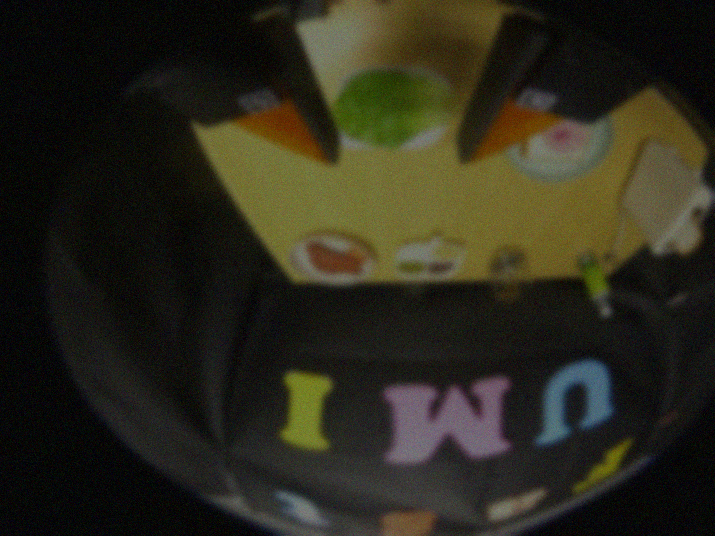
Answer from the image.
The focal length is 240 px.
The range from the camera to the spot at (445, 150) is 29cm.
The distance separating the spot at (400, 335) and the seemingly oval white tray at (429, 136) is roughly 58cm.
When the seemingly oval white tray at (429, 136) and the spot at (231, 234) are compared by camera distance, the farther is the spot at (231, 234).
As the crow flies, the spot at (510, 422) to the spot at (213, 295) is 102cm.
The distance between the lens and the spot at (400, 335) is 66cm.
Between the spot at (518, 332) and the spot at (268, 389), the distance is 79cm.
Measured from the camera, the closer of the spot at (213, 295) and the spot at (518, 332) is the spot at (518, 332).
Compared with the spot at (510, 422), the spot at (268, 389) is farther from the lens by 20cm.
